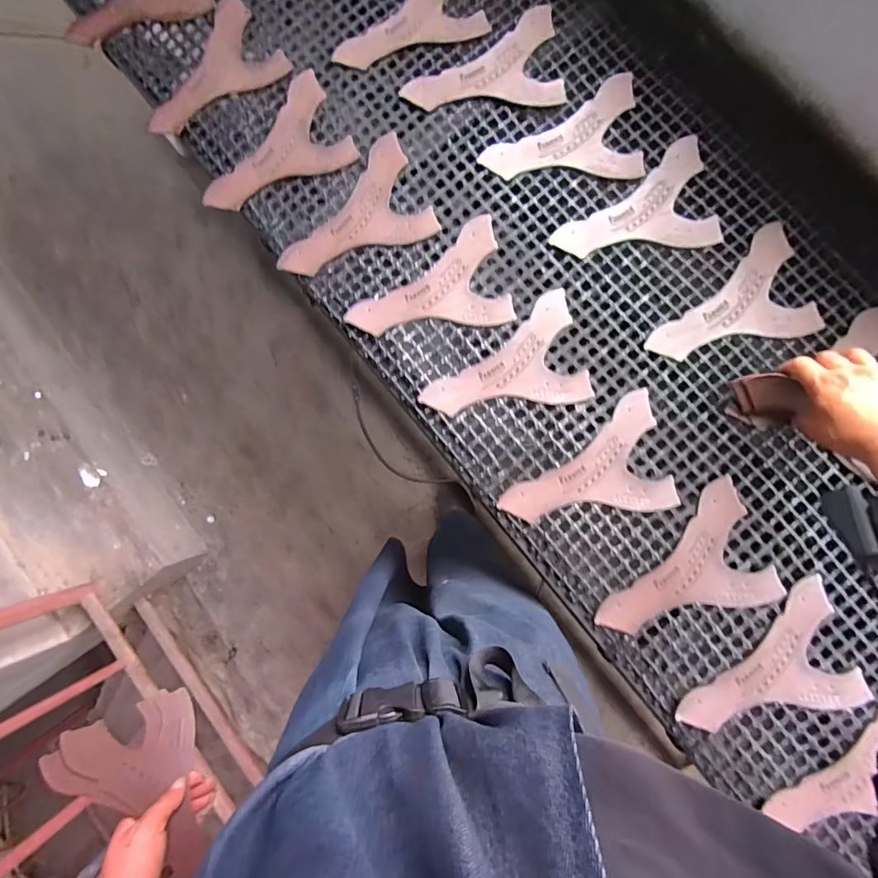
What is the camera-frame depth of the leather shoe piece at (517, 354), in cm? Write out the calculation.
Edges: (441, 413), (585, 370)
Actual size parallel to the image plane ≈ 18.9 cm
Apparent size = sqrt((585 - 441)^2 + (413 - 370)^2) = 150 px
Focal length ≈ 460 px
Distance = focal length * actual size / apparent size = 460 * 18.9 / 150 = 58.0 cm
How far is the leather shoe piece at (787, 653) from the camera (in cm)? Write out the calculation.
Edges: (819, 575), (678, 721)
Actual size parallel to the image plane ≈ 23.2 cm
Apparent size = sqrt((819 - 678)^2 + (721 - 575)^2) = 203 px
Distance = focal length * actual size / apparent size = 460 * 23.2 / 203 = 52.6 cm
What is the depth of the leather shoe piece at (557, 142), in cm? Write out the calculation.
Edges: (492, 172), (642, 152)
Actual size parallel to the image plane ≈ 19.8 cm
Apparent size = sqrt((642 - 492)^2 + (172 - 152)^2) = 151 px
Distance = focal length * actual size / apparent size = 460 * 19.8 / 151 = 60.3 cm
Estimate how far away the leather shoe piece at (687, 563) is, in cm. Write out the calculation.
Edges: (728, 477), (598, 625)
Actual size parallel to the image plane ≈ 23.3 cm
Apparent size = sqrt((728 - 598)^2 + (625 - 477)^2) = 197 px
Distance = focal length * actual size / apparent size = 460 * 23.3 / 197 = 54.4 cm
